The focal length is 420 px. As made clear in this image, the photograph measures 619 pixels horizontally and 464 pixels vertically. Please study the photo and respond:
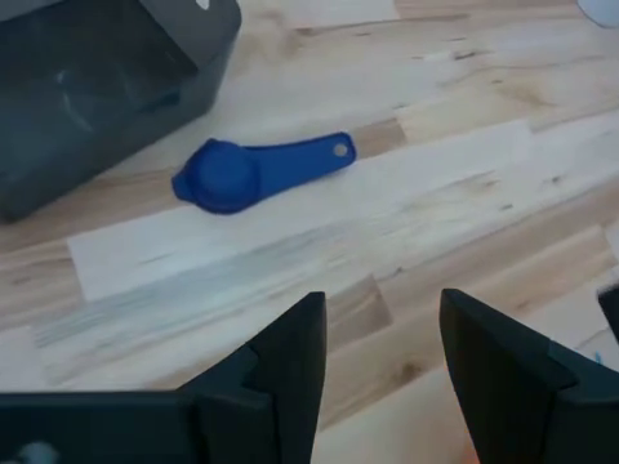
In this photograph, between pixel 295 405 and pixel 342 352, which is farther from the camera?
pixel 342 352

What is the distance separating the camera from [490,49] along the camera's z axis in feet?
1.48

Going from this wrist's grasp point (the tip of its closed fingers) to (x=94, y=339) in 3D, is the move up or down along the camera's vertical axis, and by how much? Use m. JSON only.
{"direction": "down", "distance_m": 0.042}

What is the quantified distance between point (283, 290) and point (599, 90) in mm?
485

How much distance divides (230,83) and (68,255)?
0.17 m

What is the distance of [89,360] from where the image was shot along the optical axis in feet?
0.81

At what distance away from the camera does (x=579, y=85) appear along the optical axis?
0.48m

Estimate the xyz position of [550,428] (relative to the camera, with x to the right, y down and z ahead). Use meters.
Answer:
(0.034, 0.028, 0.056)

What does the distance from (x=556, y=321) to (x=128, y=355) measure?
357mm

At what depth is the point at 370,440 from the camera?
286mm

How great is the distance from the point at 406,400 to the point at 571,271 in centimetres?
22.8

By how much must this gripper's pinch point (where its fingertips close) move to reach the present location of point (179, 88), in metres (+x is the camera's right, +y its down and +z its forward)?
(-0.095, -0.106, 0.147)

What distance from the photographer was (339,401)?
28.7 cm

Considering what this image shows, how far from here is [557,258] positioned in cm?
39.3

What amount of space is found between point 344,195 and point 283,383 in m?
0.28

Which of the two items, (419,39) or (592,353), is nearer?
(592,353)

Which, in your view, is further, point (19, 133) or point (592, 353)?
point (592, 353)

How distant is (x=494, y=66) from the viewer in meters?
0.45

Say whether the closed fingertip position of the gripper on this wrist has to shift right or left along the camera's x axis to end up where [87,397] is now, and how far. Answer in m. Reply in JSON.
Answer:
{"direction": "left", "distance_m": 0.038}

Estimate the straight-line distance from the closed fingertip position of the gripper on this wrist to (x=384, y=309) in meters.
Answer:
0.22

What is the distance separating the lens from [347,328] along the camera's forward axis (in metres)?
0.30

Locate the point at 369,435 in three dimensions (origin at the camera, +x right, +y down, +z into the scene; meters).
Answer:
(0.042, 0.142, 0.286)

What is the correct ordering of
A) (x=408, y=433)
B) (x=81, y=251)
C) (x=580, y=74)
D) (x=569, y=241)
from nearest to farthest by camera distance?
(x=81, y=251)
(x=408, y=433)
(x=569, y=241)
(x=580, y=74)

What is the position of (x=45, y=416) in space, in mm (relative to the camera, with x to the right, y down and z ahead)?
(-22, 16, 37)

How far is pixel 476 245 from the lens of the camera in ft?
1.20

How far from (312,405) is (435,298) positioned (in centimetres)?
27.5

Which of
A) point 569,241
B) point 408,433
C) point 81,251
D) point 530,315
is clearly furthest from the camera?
point 569,241
